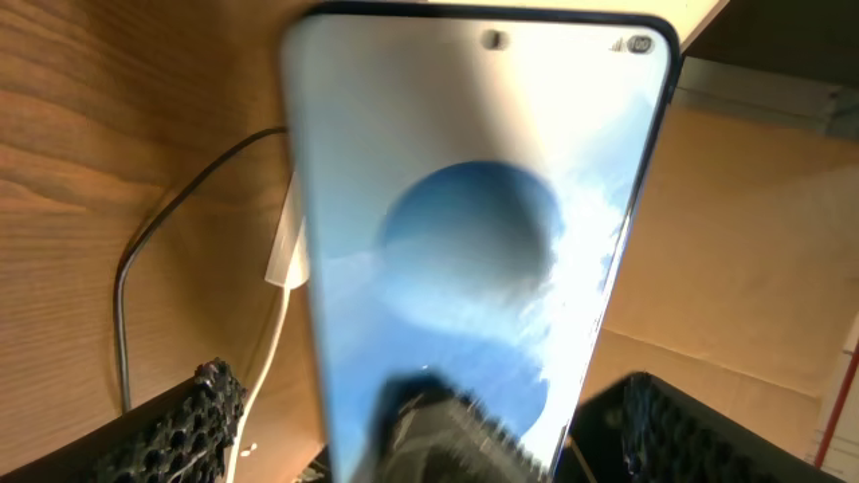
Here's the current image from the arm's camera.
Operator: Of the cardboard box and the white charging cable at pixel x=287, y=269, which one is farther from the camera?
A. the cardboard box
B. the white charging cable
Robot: A
